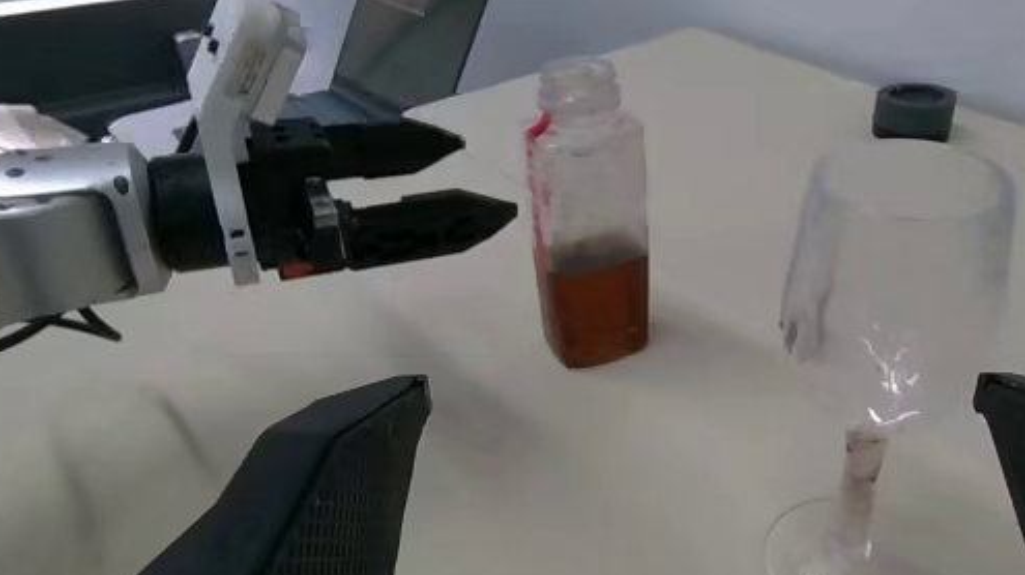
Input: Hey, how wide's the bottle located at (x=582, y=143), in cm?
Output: About 5.4 cm across.
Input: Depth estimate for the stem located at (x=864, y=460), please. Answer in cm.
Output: 28.6 cm, roughly.
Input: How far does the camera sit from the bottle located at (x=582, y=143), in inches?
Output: The camera is 14.2 in from the bottle located at (x=582, y=143).
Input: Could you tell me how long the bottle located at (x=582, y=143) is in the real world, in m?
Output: I'd guess 0.156 m.
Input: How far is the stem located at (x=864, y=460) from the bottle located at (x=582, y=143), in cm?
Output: I get 18.1 cm.
